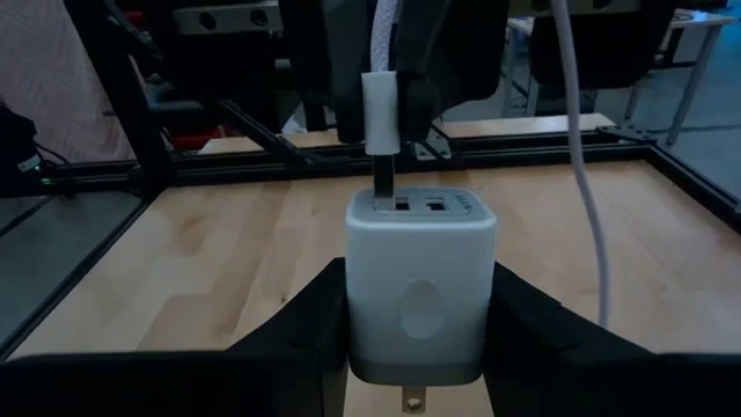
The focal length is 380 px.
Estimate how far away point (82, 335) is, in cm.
35.1
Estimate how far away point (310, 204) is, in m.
0.513
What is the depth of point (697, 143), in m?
2.408
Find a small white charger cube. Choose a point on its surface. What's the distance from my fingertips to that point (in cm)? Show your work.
Where the fingertips would meet: at (411, 275), depth ~ 10.9 cm
Small white charger cube: at (420, 244), depth ~ 7.7 cm
Forward = object depth - fingertip depth = 7.7 - 10.9 = -3.2 cm
Right of the fingertips ~ -0.1 cm
Down from the fingertips ~ -1.2 cm
Straight-line distance = sqrt(forward**2 + right**2 + down**2) = sqrt((-3.2)**2 + (-0.1)**2 + (-1.2)**2) = 3.4 cm
